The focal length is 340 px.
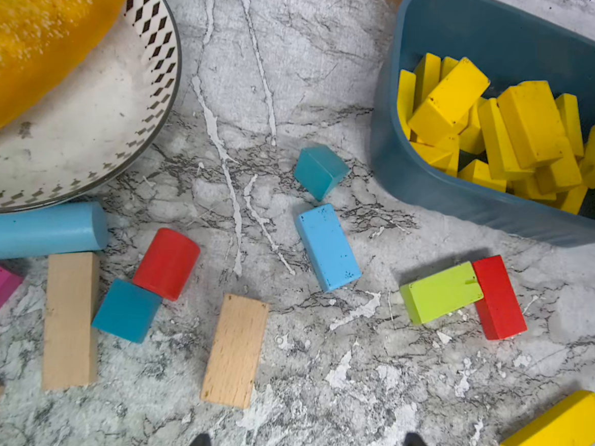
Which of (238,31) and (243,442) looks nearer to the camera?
(243,442)

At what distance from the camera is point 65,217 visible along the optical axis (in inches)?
7.91

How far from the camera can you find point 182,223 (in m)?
0.242

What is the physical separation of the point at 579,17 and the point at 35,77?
20.74 inches

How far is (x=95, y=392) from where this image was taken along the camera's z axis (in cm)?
20.0

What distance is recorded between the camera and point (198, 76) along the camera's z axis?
28.0 cm

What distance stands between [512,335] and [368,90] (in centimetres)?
22.2

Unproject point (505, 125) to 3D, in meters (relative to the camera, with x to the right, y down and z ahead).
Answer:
(0.164, -0.070, 0.275)

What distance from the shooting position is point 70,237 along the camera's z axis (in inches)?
7.92

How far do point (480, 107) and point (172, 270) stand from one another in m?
0.269

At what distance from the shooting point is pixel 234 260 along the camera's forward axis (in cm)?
24.1

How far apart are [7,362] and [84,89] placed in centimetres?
17.3

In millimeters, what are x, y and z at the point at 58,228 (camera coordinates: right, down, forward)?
(-138, 4, 199)

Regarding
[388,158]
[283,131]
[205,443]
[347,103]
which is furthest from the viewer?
[347,103]

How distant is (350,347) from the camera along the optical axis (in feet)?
0.782

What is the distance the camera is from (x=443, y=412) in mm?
237

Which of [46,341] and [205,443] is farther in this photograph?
[46,341]

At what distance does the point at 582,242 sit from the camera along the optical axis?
27.7 centimetres

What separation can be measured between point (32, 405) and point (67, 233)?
0.314ft

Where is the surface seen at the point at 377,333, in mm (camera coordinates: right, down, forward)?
(60, 77, 245)

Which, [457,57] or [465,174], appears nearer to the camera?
[465,174]

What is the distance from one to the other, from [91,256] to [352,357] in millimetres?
183

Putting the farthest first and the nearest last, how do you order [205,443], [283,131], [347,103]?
[347,103], [283,131], [205,443]
